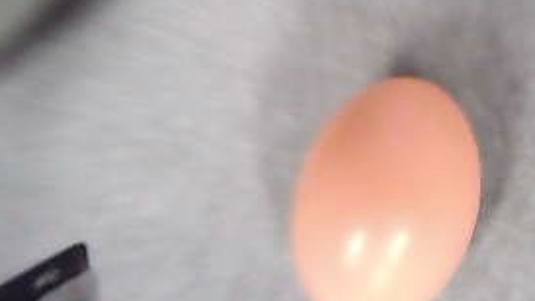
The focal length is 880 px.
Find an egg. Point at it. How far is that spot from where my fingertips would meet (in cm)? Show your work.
Where the fingertips would meet: pixel (350, 267), depth ≈ 13.4 cm
Egg: pixel (385, 202), depth ≈ 18.9 cm
Forward = object depth - fingertip depth = 18.9 - 13.4 = 5.5 cm
Right of the fingertips ≈ 0.7 cm
Down from the fingertips ≈ -0.3 cm
Distance = sqrt(forward^2 + right^2 + down^2) = sqrt(5.5^2 + 0.7^2 + (-0.3)^2) = 5.6 cm
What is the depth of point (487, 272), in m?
0.23
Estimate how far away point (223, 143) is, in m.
0.24
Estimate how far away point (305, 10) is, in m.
0.24
